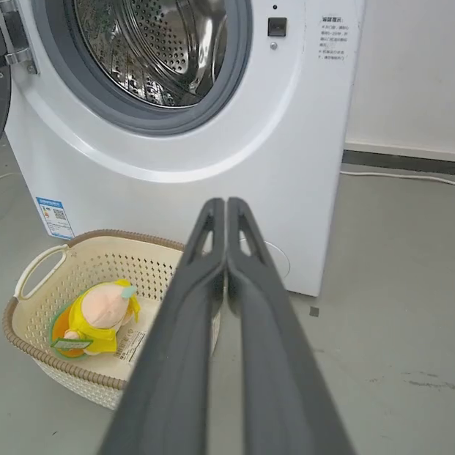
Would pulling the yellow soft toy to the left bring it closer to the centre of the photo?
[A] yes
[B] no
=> B
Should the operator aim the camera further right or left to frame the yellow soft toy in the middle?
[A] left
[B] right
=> A
